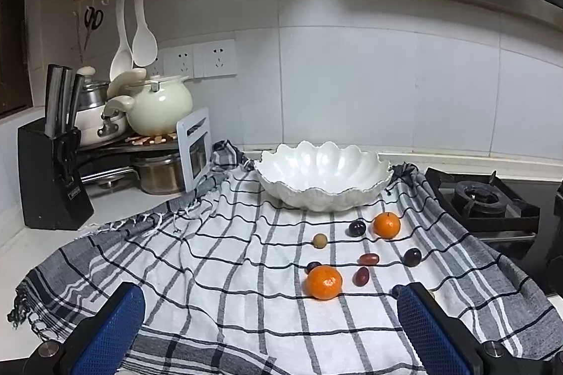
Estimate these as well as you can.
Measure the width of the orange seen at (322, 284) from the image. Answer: 4.5 centimeters
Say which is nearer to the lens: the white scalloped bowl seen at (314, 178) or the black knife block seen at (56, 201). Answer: the black knife block
